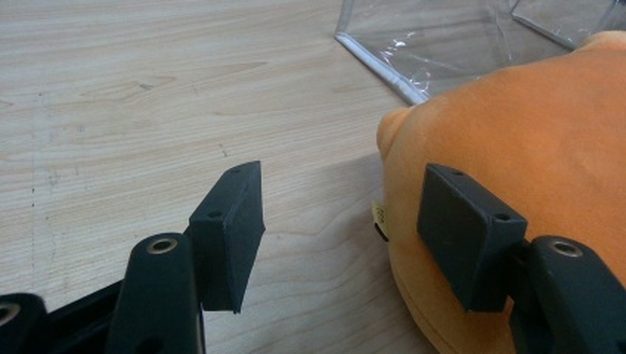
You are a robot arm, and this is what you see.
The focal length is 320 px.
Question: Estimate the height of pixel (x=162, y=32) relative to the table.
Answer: 0.0 cm

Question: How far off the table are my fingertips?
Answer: 5.4 cm

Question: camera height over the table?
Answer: 14.4 cm

